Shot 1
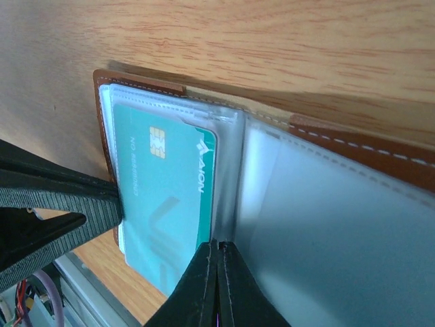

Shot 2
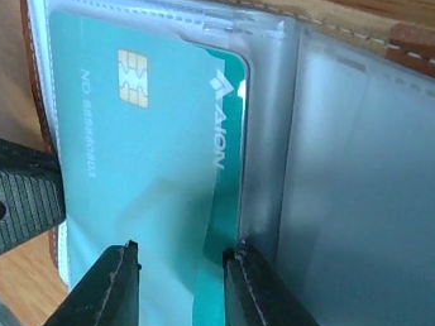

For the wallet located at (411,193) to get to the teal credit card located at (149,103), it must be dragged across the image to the left.
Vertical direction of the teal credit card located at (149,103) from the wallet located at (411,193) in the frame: up
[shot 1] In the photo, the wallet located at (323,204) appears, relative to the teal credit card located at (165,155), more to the right.
